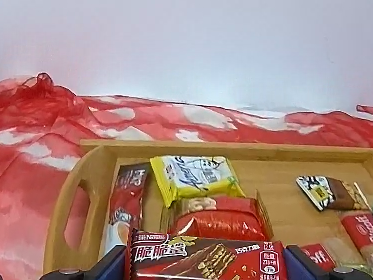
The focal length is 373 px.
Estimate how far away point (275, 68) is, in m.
0.639
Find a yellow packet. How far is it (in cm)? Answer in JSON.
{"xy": [195, 178], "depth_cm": 36.1}
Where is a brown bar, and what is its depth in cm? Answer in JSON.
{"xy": [331, 194], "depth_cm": 35.5}
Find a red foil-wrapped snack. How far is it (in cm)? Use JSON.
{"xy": [219, 223], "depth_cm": 28.7}
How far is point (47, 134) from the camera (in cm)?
46.2
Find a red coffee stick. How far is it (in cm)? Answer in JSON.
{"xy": [126, 208], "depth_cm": 31.5}
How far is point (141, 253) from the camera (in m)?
0.134
